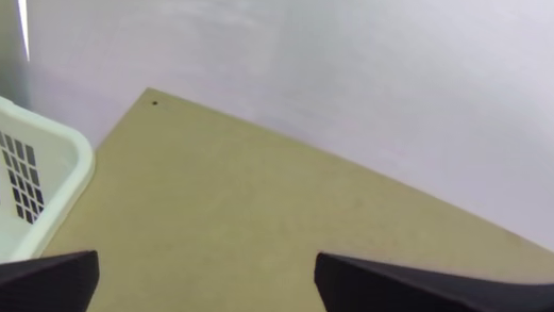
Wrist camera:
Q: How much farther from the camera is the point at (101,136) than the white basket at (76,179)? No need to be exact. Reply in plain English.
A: Estimated 41 centimetres.
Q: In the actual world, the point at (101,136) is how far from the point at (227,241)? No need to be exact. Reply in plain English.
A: Close to 53 centimetres.
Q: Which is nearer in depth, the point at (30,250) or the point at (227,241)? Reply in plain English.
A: The closer one is the point at (30,250).
